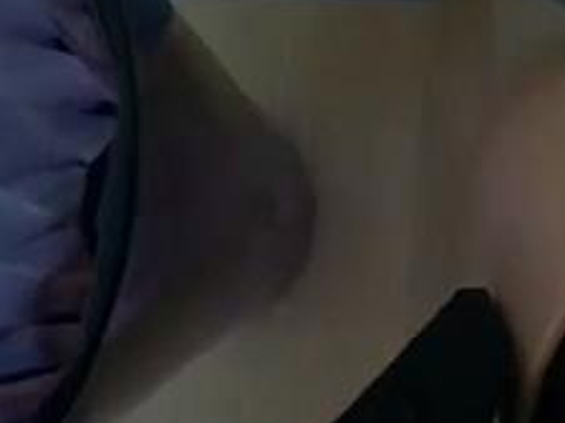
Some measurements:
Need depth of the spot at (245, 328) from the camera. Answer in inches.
The spot at (245, 328) sits about 9.5 inches away.
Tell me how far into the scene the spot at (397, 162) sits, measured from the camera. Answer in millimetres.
236 millimetres.
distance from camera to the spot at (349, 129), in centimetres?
The depth is 24.0 centimetres.
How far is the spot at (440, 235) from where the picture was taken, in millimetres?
Looks like 232 millimetres.
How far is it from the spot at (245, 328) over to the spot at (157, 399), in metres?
approx 0.032 metres
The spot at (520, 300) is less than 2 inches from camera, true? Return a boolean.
False
